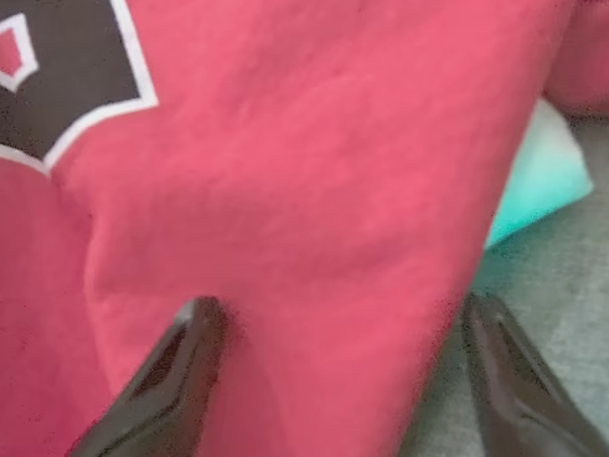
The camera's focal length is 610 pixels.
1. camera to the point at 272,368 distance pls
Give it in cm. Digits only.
10.3
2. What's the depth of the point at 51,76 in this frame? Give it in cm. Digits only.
12.8
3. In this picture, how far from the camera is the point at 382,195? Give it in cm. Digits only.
10.0
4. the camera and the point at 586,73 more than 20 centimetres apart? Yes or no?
no
